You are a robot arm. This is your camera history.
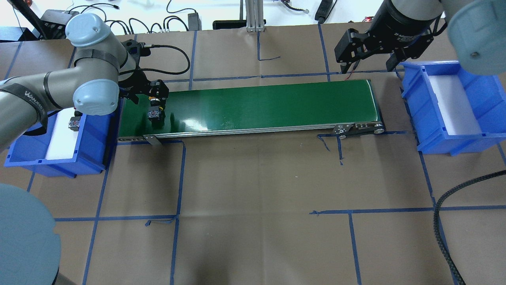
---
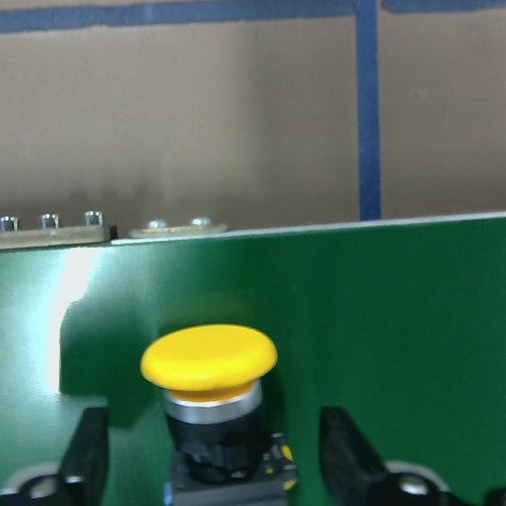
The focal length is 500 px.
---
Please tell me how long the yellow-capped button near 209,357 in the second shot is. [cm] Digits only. 4.3
